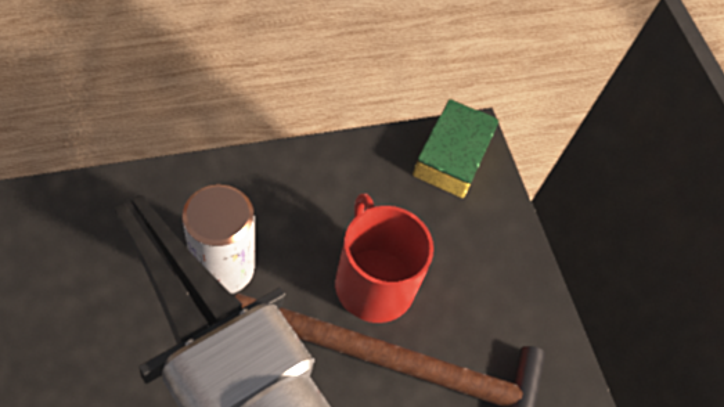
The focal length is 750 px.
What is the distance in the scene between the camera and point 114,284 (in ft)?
2.566

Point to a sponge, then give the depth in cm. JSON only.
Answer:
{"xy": [456, 147], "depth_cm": 88.2}

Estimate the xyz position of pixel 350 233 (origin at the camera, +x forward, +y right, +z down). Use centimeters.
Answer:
(75.3, -1.1, 3.0)

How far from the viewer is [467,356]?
0.792 metres

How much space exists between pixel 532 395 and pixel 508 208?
0.766ft

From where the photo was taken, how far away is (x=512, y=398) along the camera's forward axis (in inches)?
29.51

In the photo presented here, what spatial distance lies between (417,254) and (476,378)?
14.1 cm

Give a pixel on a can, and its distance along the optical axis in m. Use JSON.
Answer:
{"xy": [222, 233], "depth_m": 0.693}

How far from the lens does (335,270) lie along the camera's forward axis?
0.823 meters

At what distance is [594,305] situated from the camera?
1122mm

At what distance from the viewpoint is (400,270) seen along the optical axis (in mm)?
828

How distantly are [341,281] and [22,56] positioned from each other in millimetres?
1373

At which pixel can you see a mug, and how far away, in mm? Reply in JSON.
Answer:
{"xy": [382, 256], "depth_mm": 834}

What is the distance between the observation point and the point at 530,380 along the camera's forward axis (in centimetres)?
75.9

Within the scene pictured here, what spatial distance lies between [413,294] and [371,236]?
0.081 meters

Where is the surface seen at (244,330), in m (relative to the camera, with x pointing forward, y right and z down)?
(0.400, -0.063, 0.068)

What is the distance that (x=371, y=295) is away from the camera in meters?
0.741
